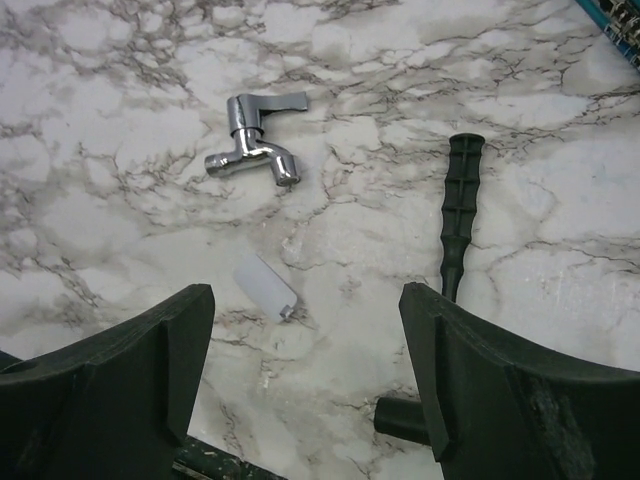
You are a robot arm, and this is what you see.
From the camera's point of view, which is nearer: the spot at pixel x=357, y=336 or the spot at pixel x=206, y=322? Answer in JSON.

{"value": "spot at pixel x=206, y=322"}

So how far away from us is the spot at pixel x=442, y=138 in this picture? (Unit: centimetres) Answer in JSON.

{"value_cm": 28.5}

distance from camera to the spot at pixel x=423, y=117? (Unit: centimetres) Answer in JSON.

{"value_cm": 29.3}

What is the direct line distance between the spot at pixel x=357, y=336 and the spot at pixel x=321, y=210? (Unit: centimetres) Answer in JSON.

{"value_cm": 9.8}

From the spot at pixel x=136, y=333, how far is the spot at pixel x=155, y=437? (Unit: centimetres) Answer in JSON.

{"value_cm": 2.7}

